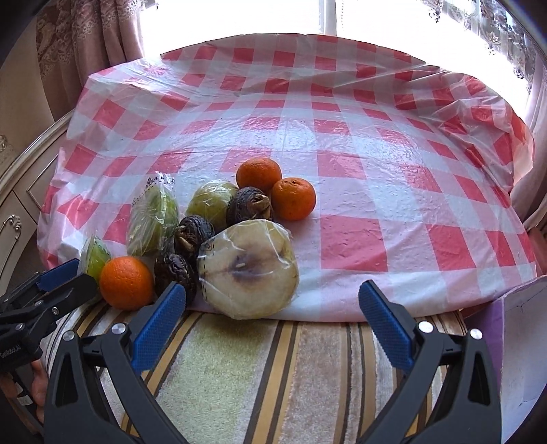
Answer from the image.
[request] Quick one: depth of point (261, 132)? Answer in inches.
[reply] 11.6 in.
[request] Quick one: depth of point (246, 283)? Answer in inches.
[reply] 4.6 in.
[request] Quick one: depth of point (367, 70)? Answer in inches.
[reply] 16.2 in.
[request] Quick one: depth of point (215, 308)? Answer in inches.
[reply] 4.6 in.
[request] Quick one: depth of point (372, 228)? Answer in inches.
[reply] 6.9 in.
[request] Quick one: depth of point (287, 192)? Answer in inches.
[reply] 6.5 in.
